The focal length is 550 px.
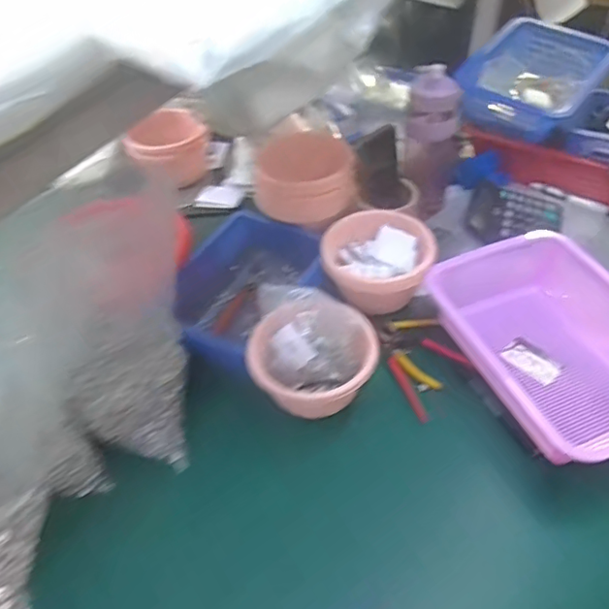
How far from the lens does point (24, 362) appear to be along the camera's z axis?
1.865 ft

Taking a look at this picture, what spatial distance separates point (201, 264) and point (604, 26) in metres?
1.713

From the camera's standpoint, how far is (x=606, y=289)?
2.372ft

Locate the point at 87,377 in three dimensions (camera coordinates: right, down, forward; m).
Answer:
(-0.264, 0.089, 0.669)

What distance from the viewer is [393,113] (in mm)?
1104

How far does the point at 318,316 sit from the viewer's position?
684 mm

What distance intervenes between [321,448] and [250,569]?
154mm

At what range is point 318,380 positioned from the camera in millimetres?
688

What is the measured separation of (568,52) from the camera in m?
1.013

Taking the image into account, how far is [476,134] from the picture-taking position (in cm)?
101.1

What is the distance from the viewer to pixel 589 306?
2.458 feet

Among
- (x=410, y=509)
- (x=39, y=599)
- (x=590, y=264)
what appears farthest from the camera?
(x=590, y=264)

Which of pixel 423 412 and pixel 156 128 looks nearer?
pixel 423 412

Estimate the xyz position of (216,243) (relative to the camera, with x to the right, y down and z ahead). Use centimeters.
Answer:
(-14.2, -9.8, 88.7)

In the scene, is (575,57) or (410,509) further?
(575,57)

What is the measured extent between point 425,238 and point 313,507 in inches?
15.84

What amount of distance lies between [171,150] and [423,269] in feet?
1.814

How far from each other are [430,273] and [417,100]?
0.894ft

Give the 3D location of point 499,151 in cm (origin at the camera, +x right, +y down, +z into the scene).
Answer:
(35.9, -28.1, 100.7)

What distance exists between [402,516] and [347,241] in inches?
15.00

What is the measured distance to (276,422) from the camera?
0.661 metres

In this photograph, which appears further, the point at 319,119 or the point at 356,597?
the point at 319,119

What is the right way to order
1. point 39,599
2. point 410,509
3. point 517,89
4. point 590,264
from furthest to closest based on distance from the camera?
1. point 517,89
2. point 590,264
3. point 410,509
4. point 39,599
